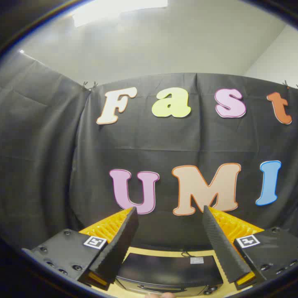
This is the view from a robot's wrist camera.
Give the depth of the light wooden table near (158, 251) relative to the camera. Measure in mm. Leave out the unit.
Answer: 592
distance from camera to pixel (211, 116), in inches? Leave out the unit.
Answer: 26.7
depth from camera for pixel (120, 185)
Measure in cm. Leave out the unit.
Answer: 75.9
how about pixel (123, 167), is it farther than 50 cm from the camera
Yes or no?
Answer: yes
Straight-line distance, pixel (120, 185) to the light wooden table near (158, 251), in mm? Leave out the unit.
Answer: 530
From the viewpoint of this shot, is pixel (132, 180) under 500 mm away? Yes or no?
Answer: no
